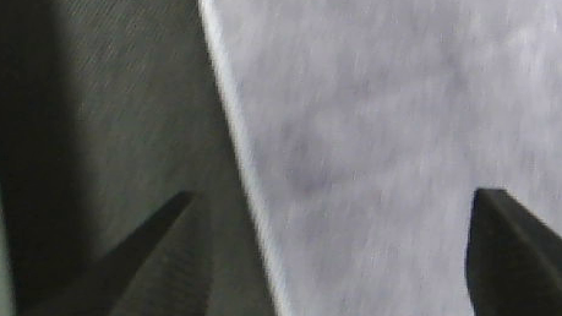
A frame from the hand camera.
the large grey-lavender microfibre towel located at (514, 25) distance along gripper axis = 14.5 cm
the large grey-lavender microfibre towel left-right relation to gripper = right
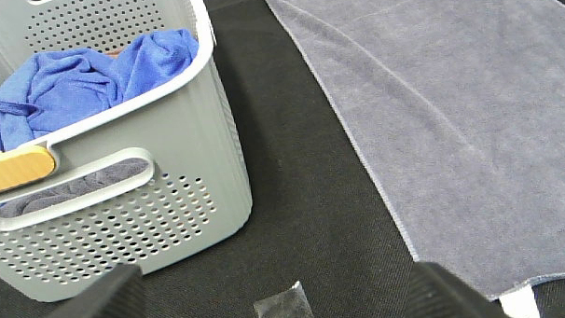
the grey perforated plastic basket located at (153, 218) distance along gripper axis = 24.1 cm
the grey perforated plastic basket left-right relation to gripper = left
